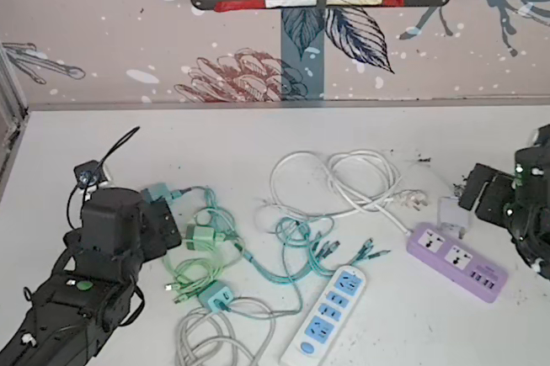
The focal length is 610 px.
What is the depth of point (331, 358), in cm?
90.1
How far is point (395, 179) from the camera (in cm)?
110.7
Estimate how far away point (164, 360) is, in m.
0.902
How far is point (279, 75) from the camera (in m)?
1.251
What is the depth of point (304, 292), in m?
0.973
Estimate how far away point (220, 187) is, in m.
1.104
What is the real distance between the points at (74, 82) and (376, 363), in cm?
80.3
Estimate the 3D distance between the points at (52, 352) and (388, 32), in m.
0.873
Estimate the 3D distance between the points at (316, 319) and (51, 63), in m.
0.732
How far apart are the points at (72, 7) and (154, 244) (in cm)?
54.4
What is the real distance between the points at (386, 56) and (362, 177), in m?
0.273
